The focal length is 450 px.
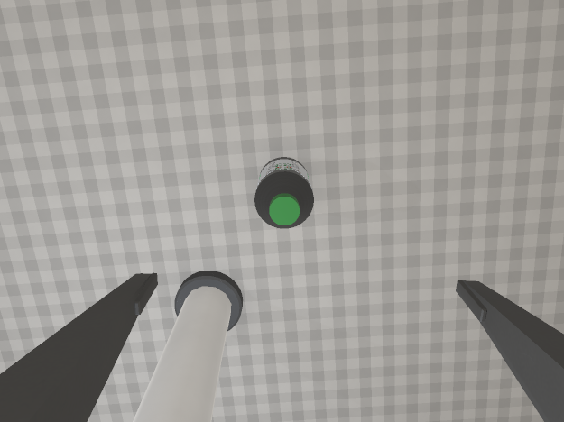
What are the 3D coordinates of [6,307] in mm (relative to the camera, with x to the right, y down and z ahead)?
(-379, 134, 613)

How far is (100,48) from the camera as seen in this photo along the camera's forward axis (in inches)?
20.31

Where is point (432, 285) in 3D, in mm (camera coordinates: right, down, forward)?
(204, 101, 603)

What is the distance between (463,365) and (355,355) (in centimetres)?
15.7

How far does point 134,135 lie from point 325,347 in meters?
0.384

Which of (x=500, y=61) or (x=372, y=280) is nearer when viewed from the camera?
(x=500, y=61)

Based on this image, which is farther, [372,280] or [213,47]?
[372,280]

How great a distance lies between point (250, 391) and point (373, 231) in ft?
0.980

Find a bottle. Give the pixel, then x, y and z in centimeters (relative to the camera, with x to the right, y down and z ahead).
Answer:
(283, 193), at (0.2, -1.8, 44.6)

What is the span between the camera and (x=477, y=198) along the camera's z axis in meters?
0.568

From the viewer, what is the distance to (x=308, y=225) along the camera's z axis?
57.8 centimetres

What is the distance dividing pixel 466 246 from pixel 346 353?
22.2 centimetres

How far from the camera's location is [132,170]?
1.828 feet

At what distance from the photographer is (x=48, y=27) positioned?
0.509m

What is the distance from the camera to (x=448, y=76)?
525mm

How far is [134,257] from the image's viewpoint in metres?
0.591

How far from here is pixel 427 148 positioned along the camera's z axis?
549 mm
